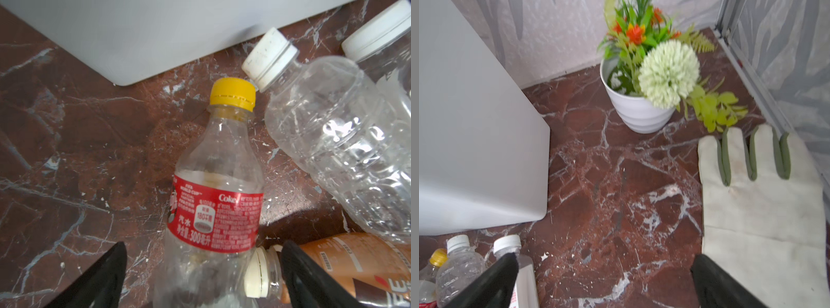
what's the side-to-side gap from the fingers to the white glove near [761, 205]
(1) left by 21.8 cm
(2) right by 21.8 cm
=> (2)
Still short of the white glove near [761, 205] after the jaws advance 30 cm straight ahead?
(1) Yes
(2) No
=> (2)
